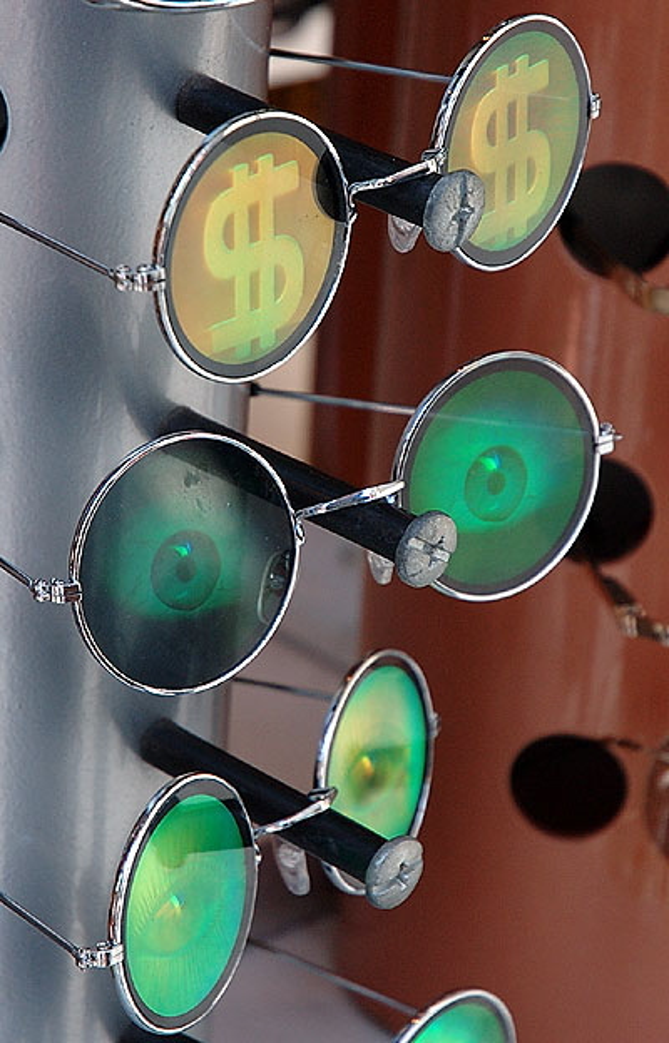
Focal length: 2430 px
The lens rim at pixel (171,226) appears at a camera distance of 398 millimeters.
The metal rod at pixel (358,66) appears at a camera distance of 469 millimeters.
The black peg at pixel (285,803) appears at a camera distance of 463 millimeters.
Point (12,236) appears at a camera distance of 419 millimeters.
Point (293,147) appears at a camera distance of 414 millimeters.
